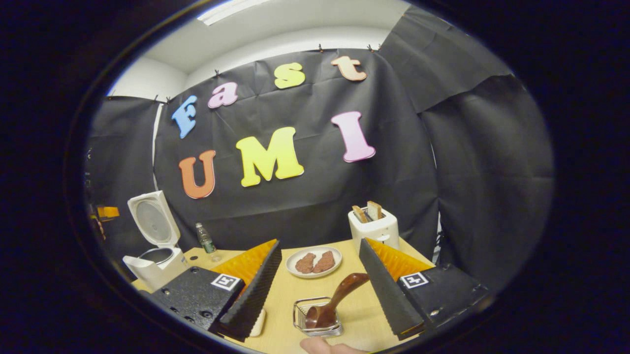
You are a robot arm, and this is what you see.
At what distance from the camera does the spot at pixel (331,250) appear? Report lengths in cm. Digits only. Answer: 58.0
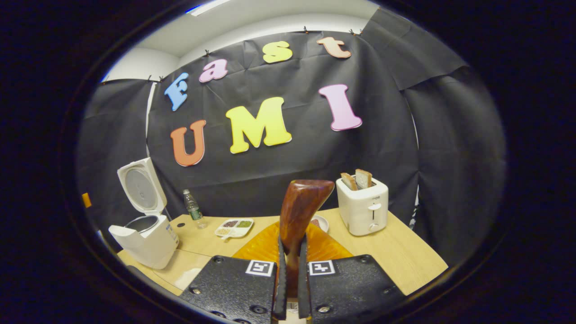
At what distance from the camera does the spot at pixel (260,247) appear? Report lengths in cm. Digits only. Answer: 9.1
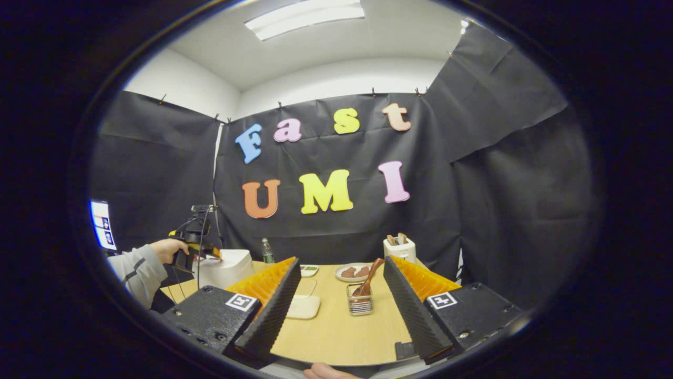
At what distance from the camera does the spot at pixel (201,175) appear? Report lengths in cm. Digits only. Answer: 111.4
